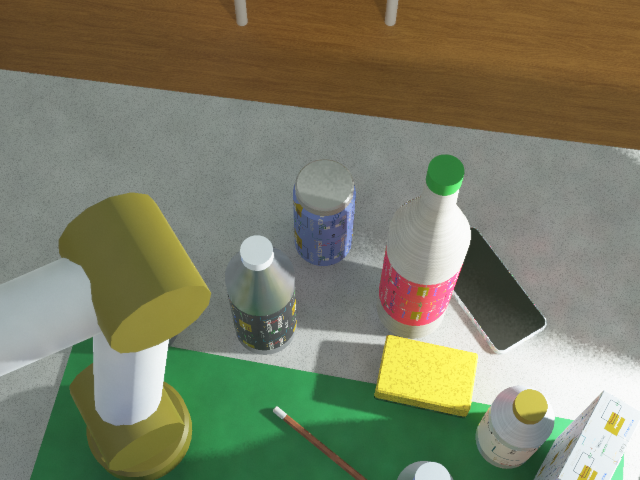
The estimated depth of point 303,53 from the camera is ninety-one inches.
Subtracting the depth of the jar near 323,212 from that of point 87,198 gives six inches.
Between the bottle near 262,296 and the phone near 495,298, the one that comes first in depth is the bottle.
